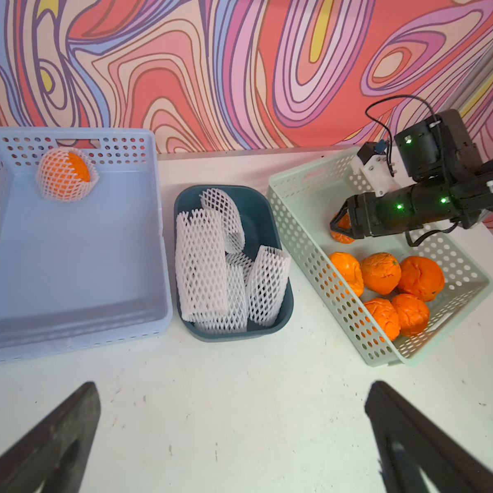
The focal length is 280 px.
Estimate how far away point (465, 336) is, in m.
0.486
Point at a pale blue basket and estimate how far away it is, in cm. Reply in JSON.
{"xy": [51, 279], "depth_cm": 40.6}
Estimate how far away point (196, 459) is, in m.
0.331
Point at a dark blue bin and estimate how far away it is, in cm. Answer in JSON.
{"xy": [251, 202], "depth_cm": 50.0}
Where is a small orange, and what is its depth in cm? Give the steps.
Location: (421, 281)
Edge pixels: (413, 294), (429, 258)
Size in the image = sqrt((429 - 413)**2 + (294 - 258)**2) = 39 px
Real size ~ 6.5 cm
Distance = focal length * real size / size in the image = 280 * 6.5 / 39 = 46.7 cm
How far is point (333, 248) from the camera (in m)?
0.534
